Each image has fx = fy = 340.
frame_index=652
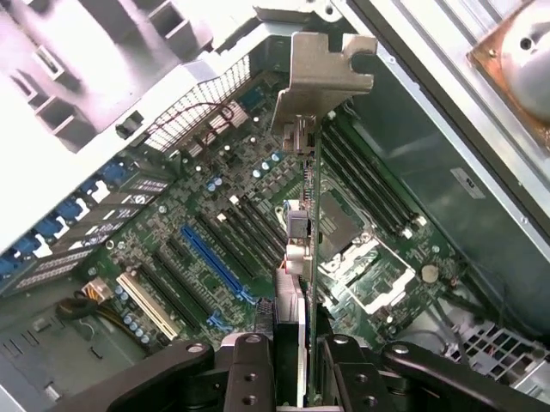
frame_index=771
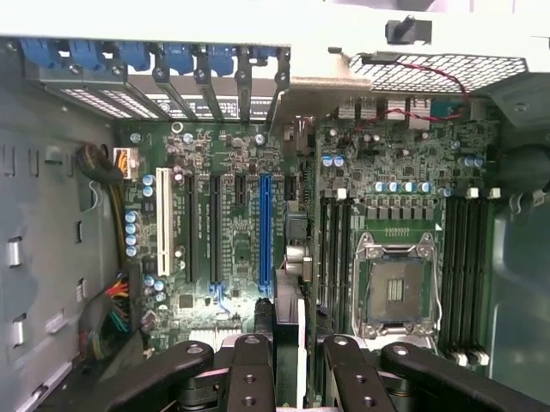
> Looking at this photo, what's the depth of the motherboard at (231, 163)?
28.0 cm
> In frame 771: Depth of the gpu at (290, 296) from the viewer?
13.6 cm
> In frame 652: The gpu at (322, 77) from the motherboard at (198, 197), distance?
28.3 cm
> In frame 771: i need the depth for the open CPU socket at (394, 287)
29.9 cm
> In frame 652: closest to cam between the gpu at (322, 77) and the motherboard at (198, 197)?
the gpu
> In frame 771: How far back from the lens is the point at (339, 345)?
10.5 cm
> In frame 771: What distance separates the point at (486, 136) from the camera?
29.6 cm
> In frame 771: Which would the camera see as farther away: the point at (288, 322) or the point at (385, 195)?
the point at (385, 195)
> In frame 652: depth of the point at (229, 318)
36.3 cm
